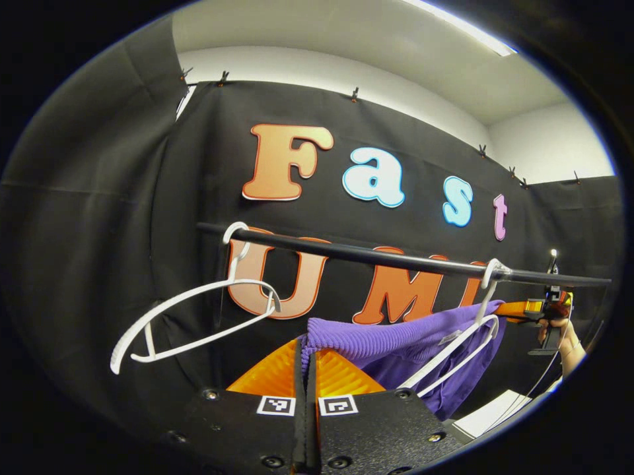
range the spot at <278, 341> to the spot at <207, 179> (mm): 619
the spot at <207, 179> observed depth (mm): 568
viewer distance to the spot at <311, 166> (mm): 610
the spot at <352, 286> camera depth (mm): 604
